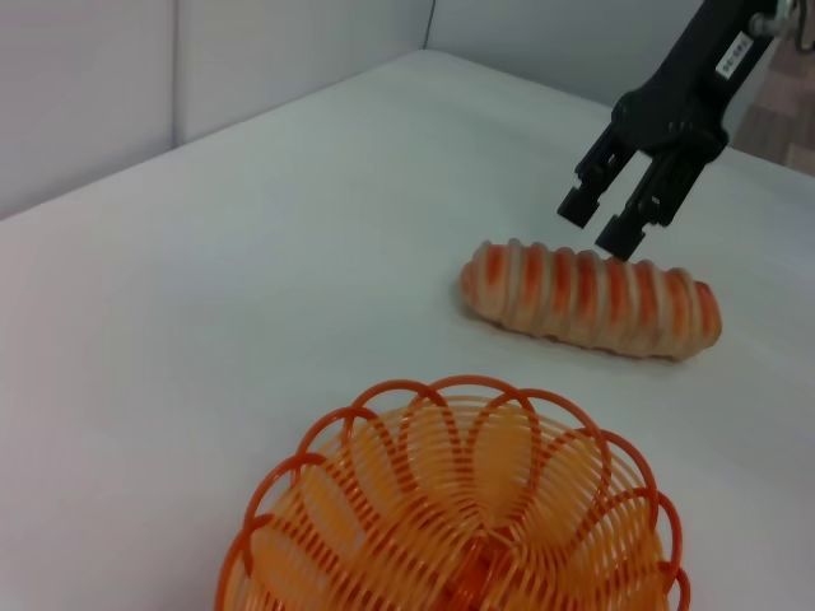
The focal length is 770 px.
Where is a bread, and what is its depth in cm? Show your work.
Location: (592, 299)
Edges: (459, 280), (721, 322)
Span in pixels = √((721 − 459)² + (322 − 280)²) = 265 px
True span ≈ 13.7 cm
Depth = focal length × true span ÷ span in pixels = 770 × 13.7 ÷ 265 = 39.8 cm
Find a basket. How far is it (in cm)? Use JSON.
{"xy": [459, 511], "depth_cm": 28.6}
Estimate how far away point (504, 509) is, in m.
0.290
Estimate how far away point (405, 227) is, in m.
0.487
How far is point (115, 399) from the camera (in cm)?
32.1
